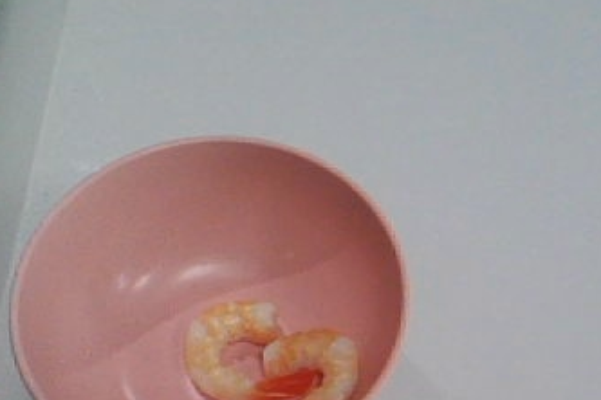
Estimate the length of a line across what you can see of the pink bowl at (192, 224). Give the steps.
Real size ≈ 13.2 cm
Opposite edges: (15, 285), (400, 333)
Size in the image = sqrt((400 - 15)^2 + (333 - 285)^2) = 388 px
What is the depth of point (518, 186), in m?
0.40
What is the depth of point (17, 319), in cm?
29.5
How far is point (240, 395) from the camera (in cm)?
33.9
